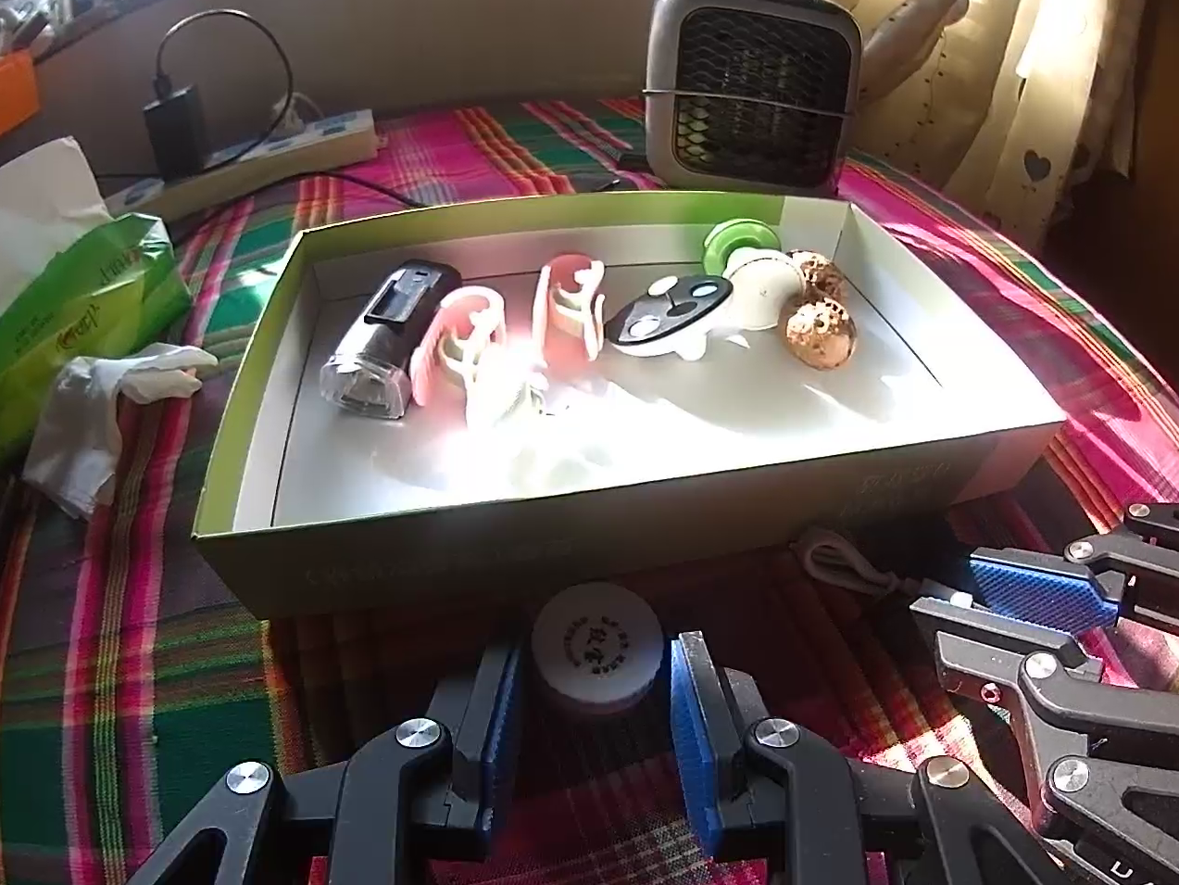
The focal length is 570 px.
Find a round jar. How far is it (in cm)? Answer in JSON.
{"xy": [595, 658], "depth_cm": 10.8}
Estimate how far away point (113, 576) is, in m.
0.13
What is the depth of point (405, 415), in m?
0.17
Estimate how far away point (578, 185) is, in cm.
29.4
